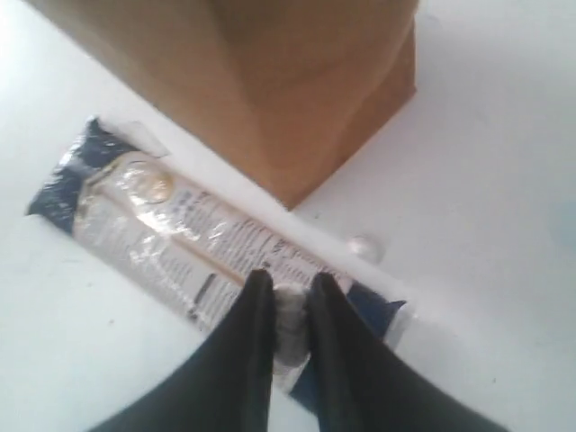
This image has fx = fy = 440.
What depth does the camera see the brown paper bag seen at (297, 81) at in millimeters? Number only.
200
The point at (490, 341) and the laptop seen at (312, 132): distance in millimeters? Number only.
not found
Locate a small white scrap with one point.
(364, 245)
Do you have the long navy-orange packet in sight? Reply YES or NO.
YES
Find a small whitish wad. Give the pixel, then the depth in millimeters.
(290, 315), 102 mm
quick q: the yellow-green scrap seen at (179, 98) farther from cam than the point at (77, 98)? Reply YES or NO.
not in frame
